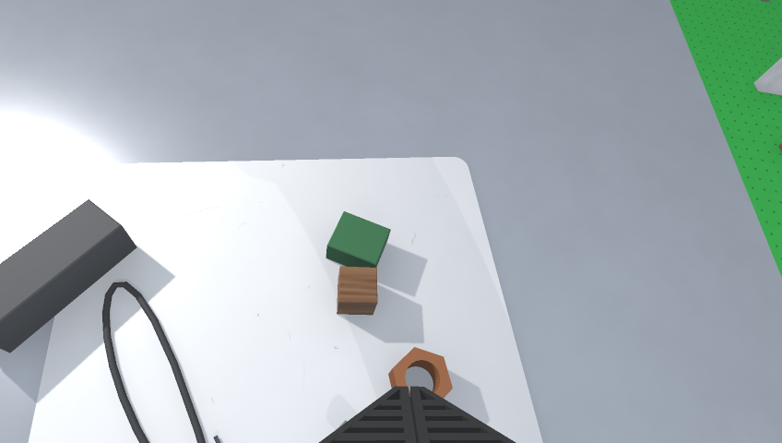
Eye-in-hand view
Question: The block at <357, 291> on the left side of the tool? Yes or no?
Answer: Yes

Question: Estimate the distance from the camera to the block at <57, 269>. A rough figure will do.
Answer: 307 millimetres

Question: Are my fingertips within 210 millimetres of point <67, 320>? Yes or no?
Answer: No

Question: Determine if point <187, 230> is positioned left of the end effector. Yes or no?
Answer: Yes

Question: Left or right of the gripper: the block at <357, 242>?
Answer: Left

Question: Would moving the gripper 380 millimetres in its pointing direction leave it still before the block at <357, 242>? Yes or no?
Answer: No

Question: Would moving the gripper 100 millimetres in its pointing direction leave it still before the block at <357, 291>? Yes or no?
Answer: Yes

